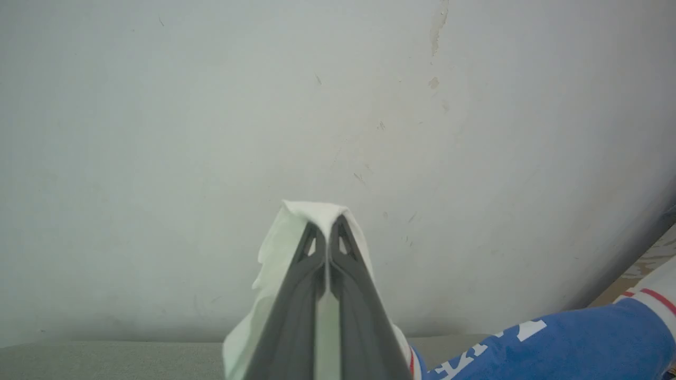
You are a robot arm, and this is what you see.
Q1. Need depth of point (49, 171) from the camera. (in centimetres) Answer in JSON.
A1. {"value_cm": 33.1}

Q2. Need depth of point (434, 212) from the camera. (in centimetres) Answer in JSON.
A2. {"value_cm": 53.8}

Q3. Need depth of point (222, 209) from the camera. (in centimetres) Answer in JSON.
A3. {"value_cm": 42.1}

